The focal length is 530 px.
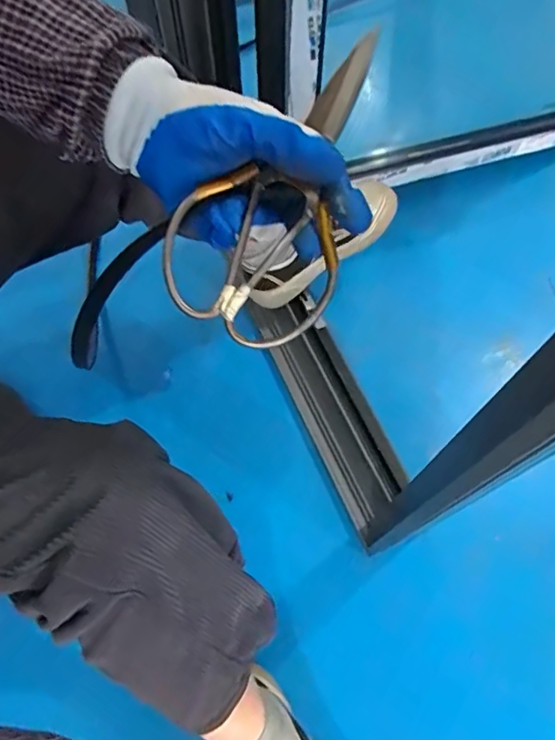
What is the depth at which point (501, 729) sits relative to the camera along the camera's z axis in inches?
24.43

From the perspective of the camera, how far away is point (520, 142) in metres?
0.865

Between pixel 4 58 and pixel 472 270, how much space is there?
0.792 meters

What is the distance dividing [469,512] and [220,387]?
1.263 feet

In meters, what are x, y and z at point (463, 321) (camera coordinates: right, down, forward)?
(0.319, -0.084, 0.898)

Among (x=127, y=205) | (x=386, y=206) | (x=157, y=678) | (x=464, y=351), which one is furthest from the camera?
(x=464, y=351)

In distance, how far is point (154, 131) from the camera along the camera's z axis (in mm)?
298

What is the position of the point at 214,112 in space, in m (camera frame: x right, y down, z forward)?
(-0.035, -0.141, 0.287)

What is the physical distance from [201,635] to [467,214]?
82.2cm

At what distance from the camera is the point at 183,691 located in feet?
1.291

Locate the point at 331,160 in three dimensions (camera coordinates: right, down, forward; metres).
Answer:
(0.030, -0.118, 0.296)

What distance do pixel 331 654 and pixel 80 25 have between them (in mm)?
676

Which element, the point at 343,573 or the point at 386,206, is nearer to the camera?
the point at 343,573

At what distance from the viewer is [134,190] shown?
48.3 centimetres

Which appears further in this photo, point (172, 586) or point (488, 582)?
point (488, 582)

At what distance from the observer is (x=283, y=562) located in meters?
0.702

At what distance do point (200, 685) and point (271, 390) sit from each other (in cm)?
43.4

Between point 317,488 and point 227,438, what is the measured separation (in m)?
0.153

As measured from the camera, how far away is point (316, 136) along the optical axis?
29.2 centimetres

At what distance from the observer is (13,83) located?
1.052 feet

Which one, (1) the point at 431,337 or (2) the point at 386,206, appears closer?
(2) the point at 386,206

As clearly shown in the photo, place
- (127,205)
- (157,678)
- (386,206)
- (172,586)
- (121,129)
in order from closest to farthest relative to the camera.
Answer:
(121,129) → (172,586) → (157,678) → (127,205) → (386,206)

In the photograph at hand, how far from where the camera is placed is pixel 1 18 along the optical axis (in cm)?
30.5
